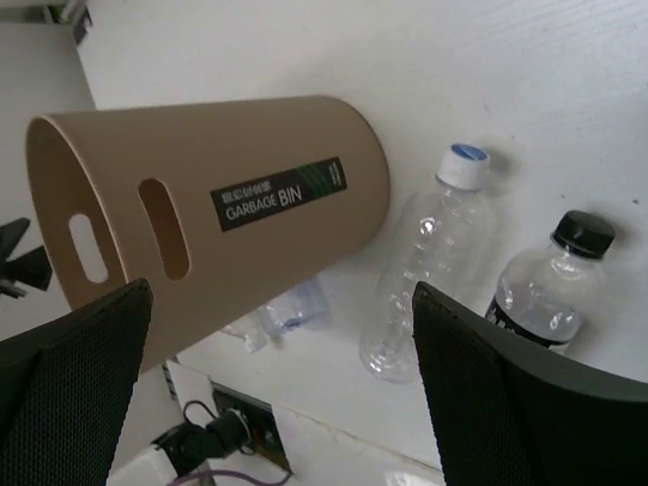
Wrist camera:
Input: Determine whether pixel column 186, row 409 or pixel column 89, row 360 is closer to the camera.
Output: pixel column 89, row 360
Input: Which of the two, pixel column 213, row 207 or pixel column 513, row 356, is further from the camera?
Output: pixel column 213, row 207
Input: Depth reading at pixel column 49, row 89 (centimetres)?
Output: 88.6
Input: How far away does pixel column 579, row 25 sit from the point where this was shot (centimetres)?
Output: 27.8
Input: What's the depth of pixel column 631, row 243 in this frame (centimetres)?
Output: 29.5
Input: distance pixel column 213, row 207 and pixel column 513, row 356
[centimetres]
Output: 22.9
